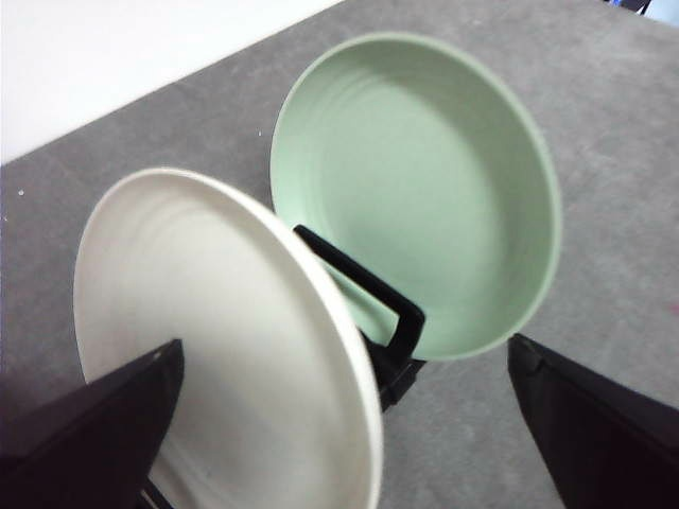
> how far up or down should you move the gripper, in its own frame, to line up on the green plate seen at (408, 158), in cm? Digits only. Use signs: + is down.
-2.2
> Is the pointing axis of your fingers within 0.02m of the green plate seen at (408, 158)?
Nope.
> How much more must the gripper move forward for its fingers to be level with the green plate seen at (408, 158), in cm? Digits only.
20.0
